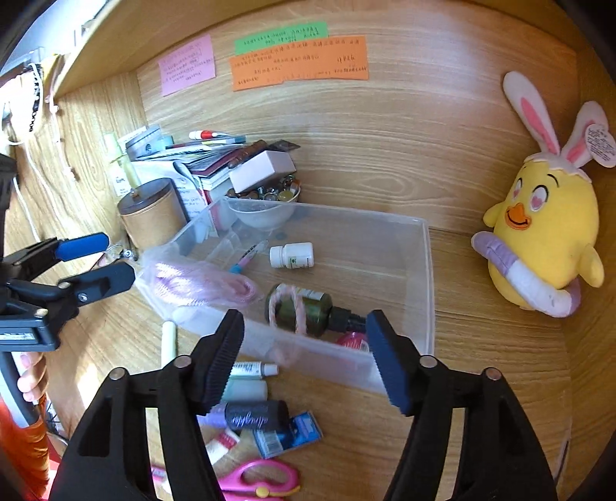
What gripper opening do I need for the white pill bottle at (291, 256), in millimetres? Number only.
29

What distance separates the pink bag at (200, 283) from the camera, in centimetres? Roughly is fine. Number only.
15

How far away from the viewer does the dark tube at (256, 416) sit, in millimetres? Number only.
138

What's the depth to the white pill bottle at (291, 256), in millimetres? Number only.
270

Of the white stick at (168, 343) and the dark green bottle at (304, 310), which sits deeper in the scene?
white stick

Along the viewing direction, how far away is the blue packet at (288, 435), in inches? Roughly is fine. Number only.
6

